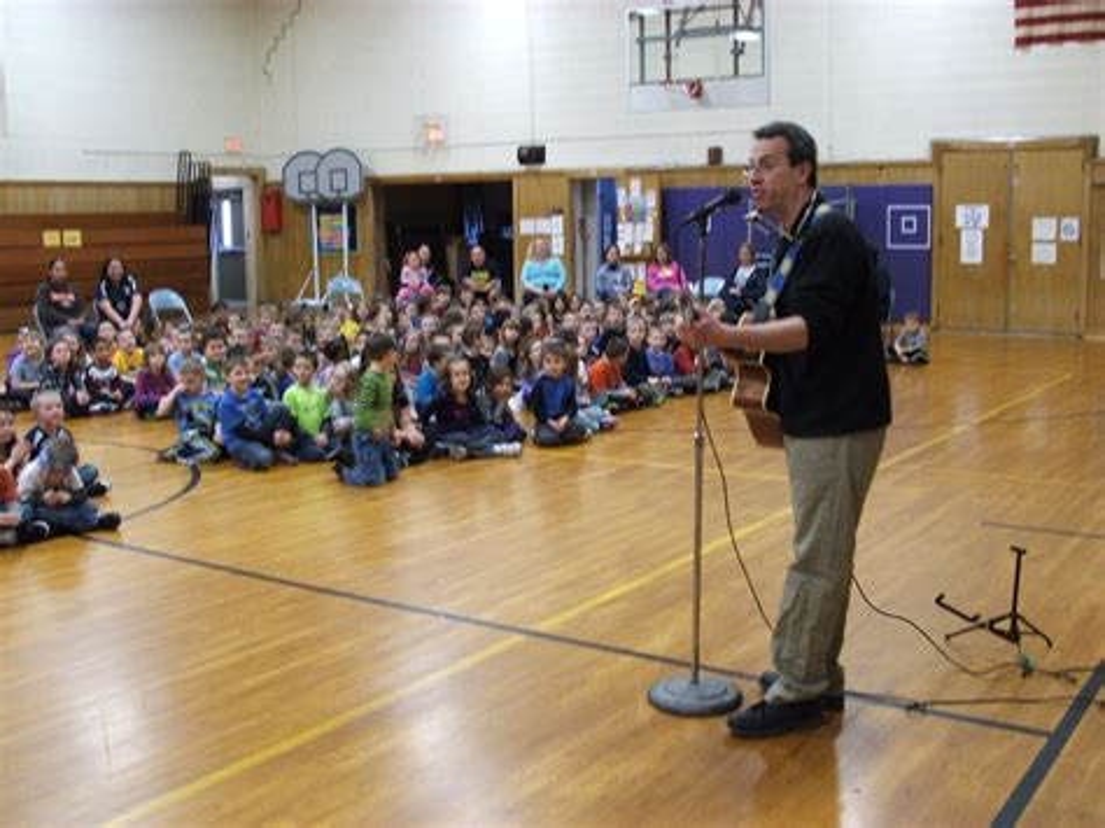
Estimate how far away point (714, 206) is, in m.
4.137
